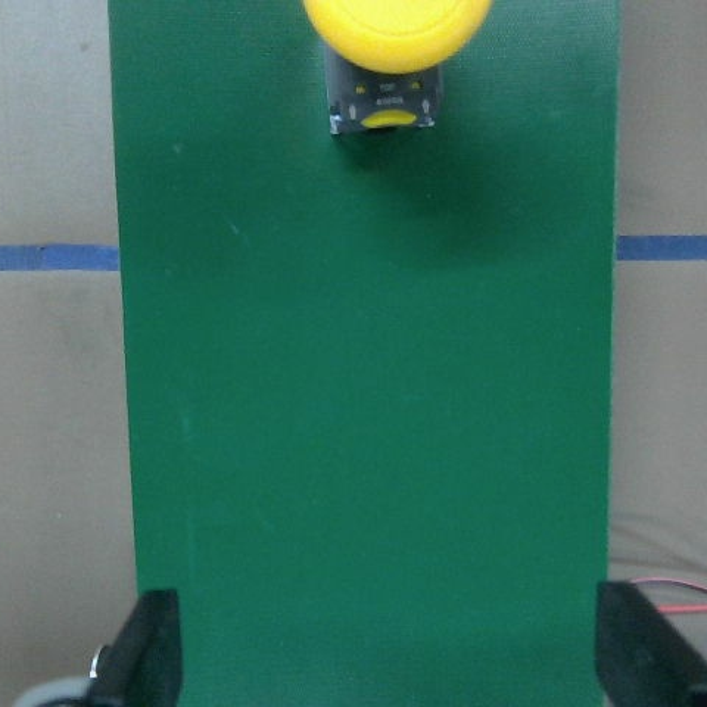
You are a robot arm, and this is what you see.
tool-frame up/down offset to the yellow cap at 395,22 (cm): 12 up
